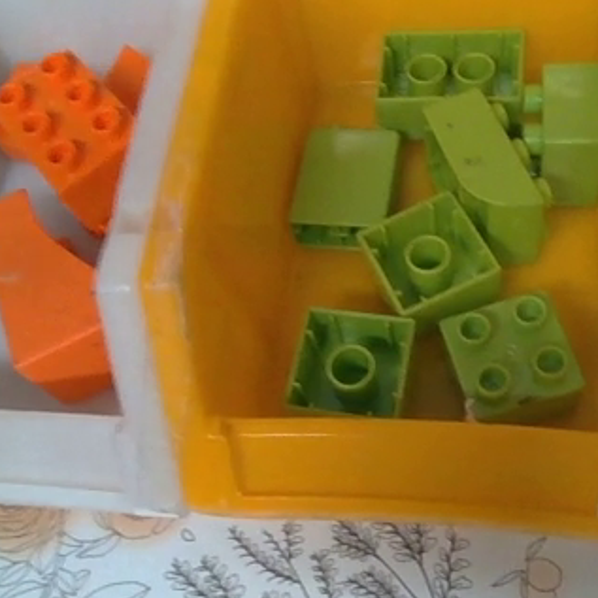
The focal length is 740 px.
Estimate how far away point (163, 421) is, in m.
0.176
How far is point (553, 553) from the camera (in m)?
0.201
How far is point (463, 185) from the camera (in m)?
0.211
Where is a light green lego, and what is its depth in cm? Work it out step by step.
Position in the image: (349, 163)
Edges: (331, 246), (358, 128)
Size in the image = sqrt((358 - 331)**2 + (246 - 128)**2) = 121 px
Real size ~ 4.0 cm
Distance = focal length * real size / size in the image = 740 * 4.0 / 121 = 24.5 cm
